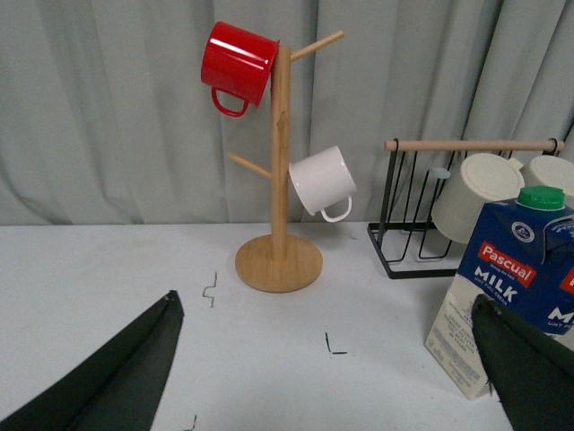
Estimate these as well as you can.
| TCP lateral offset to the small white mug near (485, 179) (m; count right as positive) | 0.222 |
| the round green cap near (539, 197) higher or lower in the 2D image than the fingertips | higher |
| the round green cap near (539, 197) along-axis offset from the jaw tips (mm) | 164 |
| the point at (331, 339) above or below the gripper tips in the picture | below |
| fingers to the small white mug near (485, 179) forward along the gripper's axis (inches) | 12.0 |
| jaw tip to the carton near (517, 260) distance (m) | 0.247 |
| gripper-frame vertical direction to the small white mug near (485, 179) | down |
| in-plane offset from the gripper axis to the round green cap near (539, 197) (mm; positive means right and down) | 182, 49 |
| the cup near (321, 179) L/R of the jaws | right |
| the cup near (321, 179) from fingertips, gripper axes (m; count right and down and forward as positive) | 0.032, 0.099, 0.313 |
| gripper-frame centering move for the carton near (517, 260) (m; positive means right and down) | 0.172, 0.097 |
